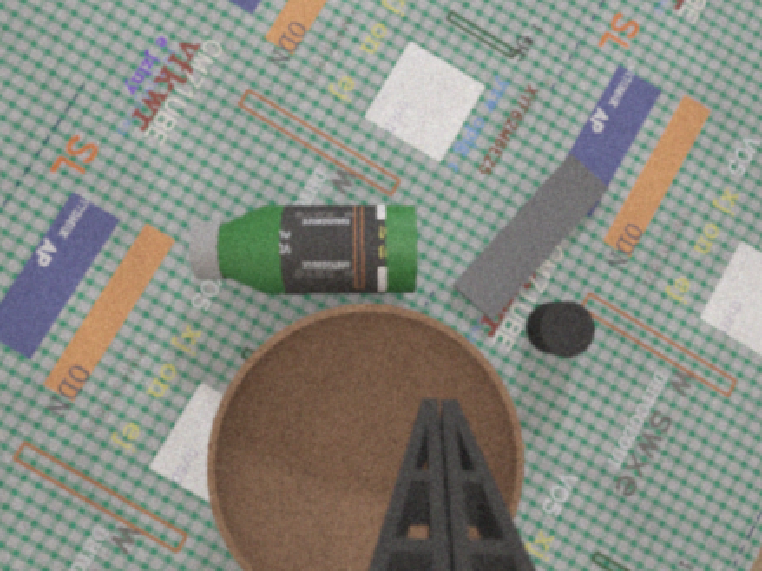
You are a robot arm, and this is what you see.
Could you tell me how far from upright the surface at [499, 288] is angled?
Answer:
90°
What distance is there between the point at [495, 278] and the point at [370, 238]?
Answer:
8.1 centimetres
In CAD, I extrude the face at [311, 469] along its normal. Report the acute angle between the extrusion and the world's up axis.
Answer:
30°
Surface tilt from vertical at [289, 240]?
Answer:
86°
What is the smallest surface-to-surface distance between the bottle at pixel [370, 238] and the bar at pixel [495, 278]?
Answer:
2.3 centimetres
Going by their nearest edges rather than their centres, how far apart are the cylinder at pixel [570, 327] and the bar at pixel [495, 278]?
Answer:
1.4 centimetres
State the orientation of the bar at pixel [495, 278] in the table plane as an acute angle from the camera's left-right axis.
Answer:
48°
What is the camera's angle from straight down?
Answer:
4°
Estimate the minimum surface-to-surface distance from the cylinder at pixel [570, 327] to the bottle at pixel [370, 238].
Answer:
6.7 centimetres
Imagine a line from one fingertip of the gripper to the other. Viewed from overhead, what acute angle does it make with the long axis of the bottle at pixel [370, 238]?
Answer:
2°
